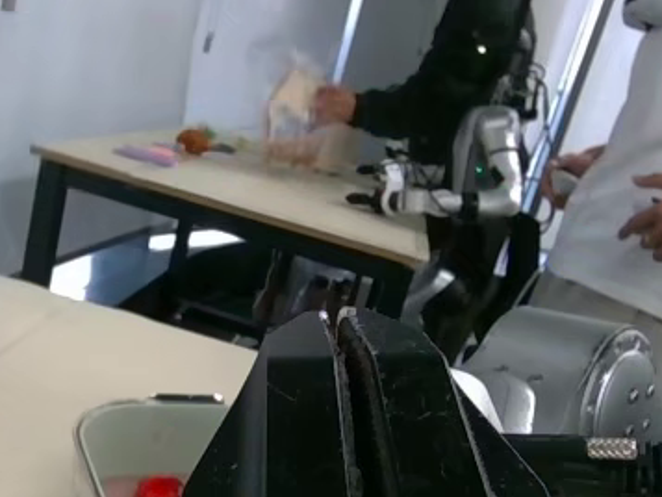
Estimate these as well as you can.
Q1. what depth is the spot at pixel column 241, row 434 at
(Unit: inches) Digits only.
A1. 2.7

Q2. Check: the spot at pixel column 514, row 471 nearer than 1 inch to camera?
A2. no

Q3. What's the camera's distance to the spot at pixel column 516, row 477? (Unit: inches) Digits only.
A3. 2.6

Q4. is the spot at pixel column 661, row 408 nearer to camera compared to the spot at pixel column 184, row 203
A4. yes

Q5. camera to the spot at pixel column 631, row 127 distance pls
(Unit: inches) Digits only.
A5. 41.9

